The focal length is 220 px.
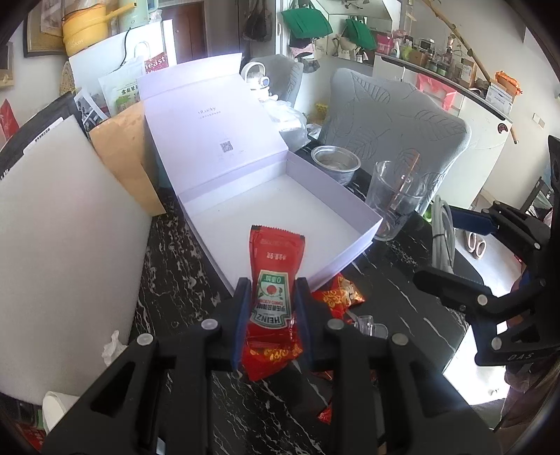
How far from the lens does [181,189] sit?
1.038ft

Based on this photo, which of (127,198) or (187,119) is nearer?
(127,198)

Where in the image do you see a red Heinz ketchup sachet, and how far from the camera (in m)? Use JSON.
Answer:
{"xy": [275, 276], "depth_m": 0.121}

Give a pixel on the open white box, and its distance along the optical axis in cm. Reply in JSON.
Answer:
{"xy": [265, 210], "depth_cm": 36.9}

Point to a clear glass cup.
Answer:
(395, 199)

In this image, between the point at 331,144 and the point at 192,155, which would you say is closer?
the point at 192,155

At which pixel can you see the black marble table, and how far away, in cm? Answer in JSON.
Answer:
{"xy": [181, 280], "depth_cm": 28.4}

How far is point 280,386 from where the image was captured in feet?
0.640

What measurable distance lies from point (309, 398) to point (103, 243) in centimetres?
32.0

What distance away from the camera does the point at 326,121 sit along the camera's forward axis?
0.622m

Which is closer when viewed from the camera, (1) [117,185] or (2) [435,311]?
(2) [435,311]

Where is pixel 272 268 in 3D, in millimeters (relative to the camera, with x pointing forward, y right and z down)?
(123, 0, 25)

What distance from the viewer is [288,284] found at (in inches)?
4.69

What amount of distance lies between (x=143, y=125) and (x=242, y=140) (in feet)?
0.628

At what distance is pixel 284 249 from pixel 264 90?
0.580 meters

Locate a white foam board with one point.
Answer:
(63,245)

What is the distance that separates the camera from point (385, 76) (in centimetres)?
122.8

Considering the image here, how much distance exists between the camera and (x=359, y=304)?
0.853 ft

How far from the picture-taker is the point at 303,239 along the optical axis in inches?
5.35

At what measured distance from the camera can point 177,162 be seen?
1.047 ft

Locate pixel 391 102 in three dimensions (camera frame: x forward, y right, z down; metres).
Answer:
(0.474, 0.339, -0.352)

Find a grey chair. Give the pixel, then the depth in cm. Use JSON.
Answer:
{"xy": [395, 119], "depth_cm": 47.6}

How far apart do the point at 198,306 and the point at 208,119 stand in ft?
1.041
